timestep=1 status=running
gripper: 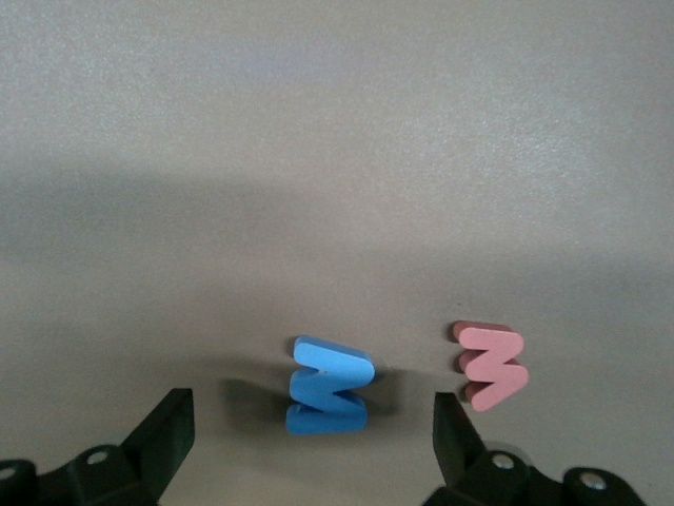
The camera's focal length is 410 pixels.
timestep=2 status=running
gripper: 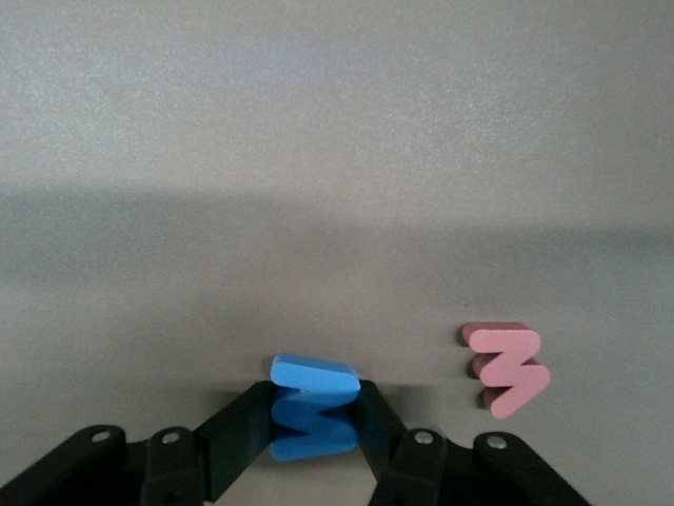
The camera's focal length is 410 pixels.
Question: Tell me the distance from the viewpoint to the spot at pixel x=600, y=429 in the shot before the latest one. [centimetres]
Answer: Approximately 17.2 centimeters

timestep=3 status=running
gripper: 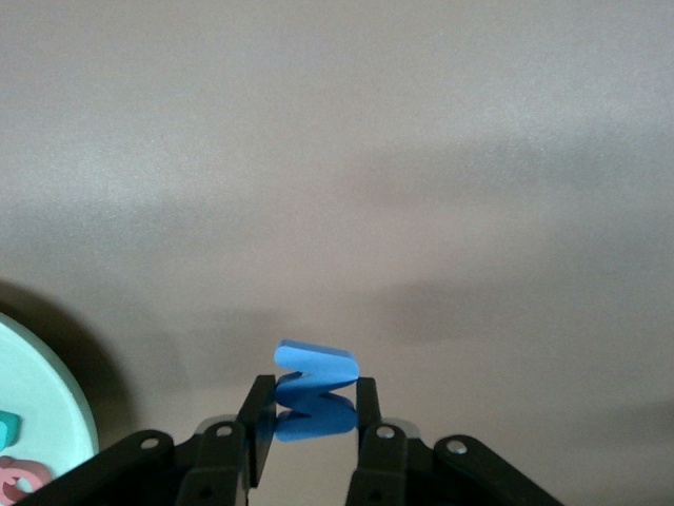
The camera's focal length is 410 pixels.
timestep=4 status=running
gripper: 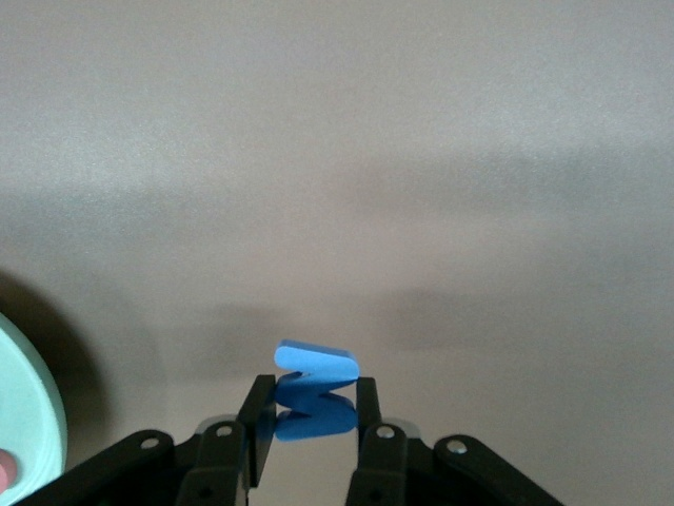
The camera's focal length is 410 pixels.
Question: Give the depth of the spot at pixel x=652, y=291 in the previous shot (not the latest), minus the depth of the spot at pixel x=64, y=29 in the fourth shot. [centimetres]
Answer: 3.6 centimeters

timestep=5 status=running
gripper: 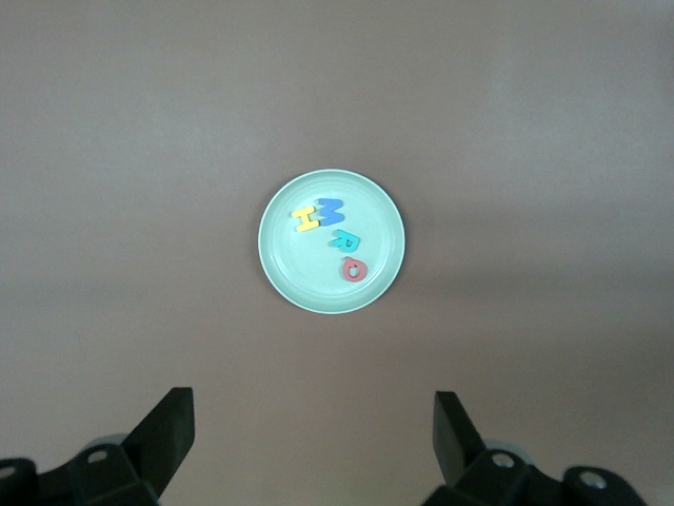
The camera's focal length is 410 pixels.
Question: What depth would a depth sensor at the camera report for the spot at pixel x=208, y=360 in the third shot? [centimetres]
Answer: Approximately 24.9 centimeters

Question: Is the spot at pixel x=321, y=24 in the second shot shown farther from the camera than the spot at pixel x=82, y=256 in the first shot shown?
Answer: No

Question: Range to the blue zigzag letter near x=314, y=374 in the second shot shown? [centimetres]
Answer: Approximately 13.7 centimeters

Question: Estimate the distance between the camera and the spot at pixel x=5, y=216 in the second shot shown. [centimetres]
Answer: Approximately 13.5 centimeters

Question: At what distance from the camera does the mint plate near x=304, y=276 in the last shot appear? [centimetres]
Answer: Approximately 58.8 centimeters

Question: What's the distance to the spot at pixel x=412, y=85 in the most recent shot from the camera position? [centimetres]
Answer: Approximately 54.7 centimeters

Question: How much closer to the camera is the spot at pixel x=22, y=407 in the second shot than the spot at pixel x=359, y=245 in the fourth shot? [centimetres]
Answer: 8.6 centimeters

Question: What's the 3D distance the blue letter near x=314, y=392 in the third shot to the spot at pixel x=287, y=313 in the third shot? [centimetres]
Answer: Approximately 10.0 centimeters

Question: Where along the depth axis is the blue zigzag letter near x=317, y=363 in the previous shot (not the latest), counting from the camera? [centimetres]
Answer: Approximately 14.3 centimeters

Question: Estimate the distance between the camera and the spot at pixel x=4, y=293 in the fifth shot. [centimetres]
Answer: Approximately 58.6 centimeters

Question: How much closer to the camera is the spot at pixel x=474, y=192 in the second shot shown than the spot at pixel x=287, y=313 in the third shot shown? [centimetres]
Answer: 10.5 centimeters

